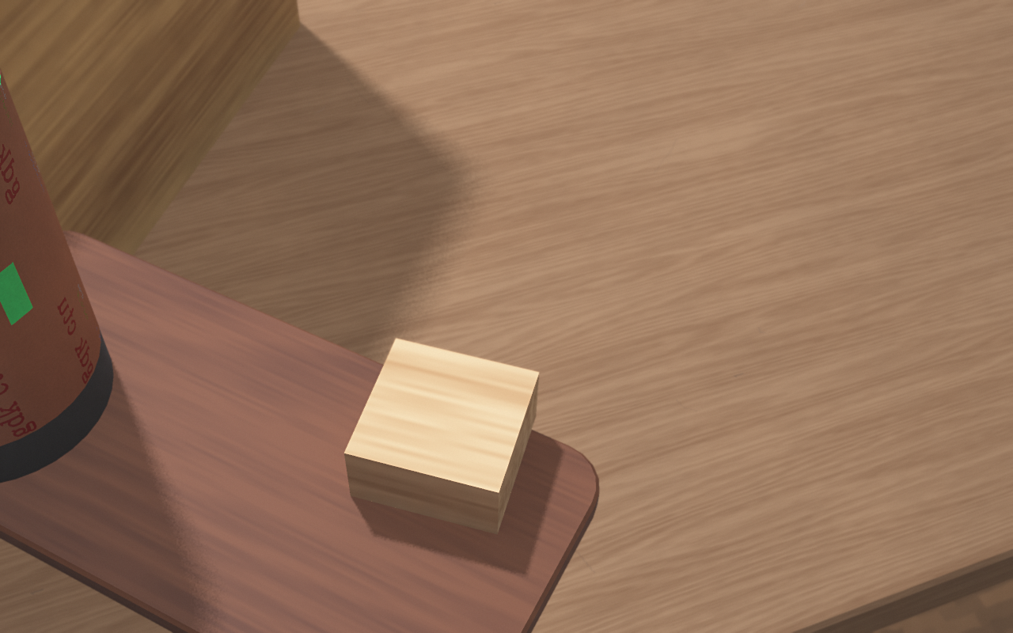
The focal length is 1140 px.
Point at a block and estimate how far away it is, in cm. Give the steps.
Location: (443, 435)
Opposite edges: (419, 514), (461, 354)
Size in pixels = √((461 − 419)² + (514 − 354)²) = 165 px
Actual size ≈ 4.3 cm
Distance = focal length × actual size ÷ size in pixels = 1140 × 4.3 ÷ 165 = 29.7 cm
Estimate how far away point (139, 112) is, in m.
0.52
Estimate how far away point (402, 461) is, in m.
0.28
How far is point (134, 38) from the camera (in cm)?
50.1
